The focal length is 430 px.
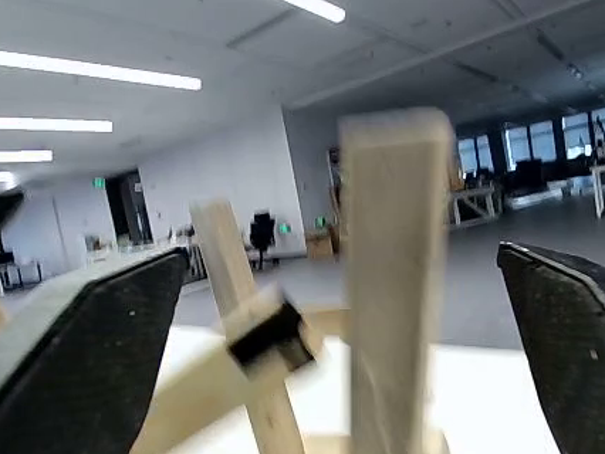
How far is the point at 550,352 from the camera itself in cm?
7.3

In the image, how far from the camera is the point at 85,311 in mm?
66

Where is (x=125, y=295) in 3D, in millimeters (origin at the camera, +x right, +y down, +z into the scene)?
(-30, 12, 76)

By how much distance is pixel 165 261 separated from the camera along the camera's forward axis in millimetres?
91

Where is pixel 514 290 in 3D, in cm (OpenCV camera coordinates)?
(4.6, 1.4, 9.1)

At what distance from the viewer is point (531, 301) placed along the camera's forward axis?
3.18 inches

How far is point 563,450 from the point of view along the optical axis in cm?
7.1

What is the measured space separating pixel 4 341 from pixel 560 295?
84 millimetres

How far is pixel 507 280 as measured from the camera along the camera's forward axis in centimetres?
9.5

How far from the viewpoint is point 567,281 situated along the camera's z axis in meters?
0.069

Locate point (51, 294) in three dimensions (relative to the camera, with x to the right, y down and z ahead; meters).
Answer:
(-0.038, 0.010, 0.069)

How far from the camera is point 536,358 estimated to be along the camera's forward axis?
80mm

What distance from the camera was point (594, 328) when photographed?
2.40 inches
